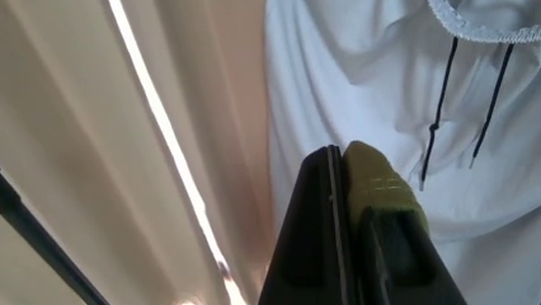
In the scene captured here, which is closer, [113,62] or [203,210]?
[113,62]

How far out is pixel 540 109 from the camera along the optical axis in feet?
1.51

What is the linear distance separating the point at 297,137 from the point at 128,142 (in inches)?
11.80

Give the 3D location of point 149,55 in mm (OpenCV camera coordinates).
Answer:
(-176, -141, 636)

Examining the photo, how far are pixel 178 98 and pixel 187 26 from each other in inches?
5.00

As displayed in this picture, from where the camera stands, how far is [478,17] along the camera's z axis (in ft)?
1.51

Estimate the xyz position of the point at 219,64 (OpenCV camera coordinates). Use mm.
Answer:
(-79, -135, 662)

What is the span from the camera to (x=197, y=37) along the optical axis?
0.63 metres

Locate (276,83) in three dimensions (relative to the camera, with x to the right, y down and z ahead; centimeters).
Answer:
(0.9, -9.9, 60.8)

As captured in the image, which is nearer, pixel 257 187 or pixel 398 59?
pixel 398 59

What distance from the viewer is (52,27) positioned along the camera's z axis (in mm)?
584

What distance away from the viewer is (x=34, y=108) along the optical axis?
24.85 inches

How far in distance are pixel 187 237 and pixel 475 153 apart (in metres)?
0.65

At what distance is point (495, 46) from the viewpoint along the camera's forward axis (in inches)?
17.51

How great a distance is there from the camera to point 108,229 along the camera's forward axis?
2.714ft

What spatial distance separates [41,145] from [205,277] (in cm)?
56.6

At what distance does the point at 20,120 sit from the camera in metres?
0.64

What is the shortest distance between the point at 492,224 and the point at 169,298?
0.80 metres

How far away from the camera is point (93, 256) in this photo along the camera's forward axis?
0.87 m

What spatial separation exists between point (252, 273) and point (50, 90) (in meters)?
0.68

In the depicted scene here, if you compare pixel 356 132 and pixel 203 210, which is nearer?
pixel 356 132
